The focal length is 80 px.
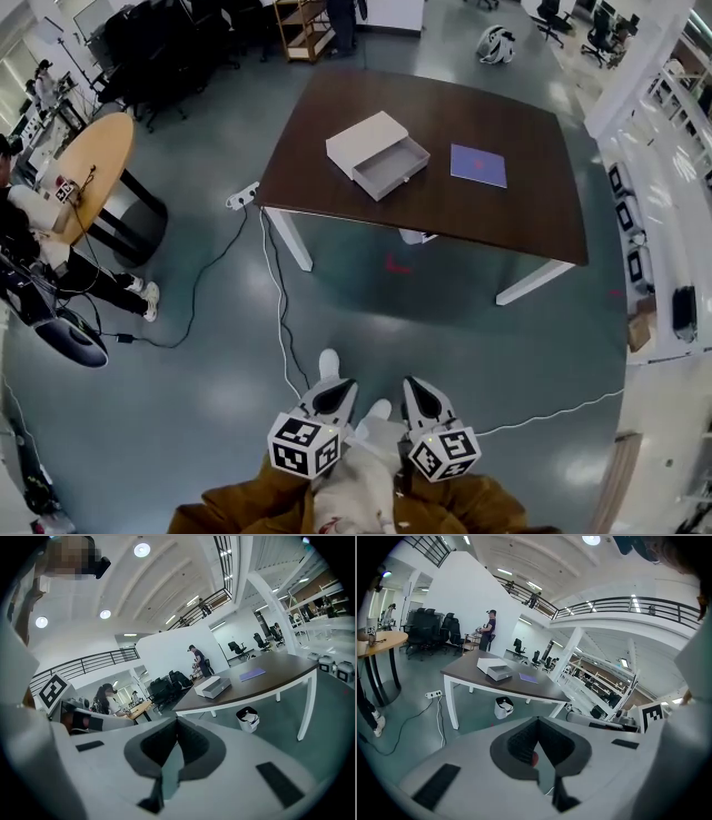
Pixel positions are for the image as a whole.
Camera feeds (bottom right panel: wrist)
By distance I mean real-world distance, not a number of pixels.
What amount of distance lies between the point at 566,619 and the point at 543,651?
3487mm

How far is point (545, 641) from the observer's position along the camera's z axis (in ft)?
19.88

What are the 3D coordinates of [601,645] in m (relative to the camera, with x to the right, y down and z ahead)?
(3.128, -1.481, 3.241)

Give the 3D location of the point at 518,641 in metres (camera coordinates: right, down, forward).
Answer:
(-1.061, -2.204, 4.979)

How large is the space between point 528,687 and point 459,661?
2.148 ft

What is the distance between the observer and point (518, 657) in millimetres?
5275

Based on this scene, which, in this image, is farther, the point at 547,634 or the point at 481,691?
the point at 547,634

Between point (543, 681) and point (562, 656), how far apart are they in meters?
2.08

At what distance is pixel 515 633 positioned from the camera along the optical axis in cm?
514.3

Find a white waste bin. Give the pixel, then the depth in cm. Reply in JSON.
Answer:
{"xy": [503, 707], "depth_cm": 106.7}

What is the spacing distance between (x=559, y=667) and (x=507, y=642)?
2102 millimetres

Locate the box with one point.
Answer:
(494, 668)

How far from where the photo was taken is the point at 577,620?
2527mm

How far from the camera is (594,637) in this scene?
117.20 inches

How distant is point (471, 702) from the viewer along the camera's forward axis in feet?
3.56

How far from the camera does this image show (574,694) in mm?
2863

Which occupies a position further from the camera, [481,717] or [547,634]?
[547,634]

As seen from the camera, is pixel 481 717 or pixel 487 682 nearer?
pixel 487 682

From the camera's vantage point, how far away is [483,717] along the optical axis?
101.2cm
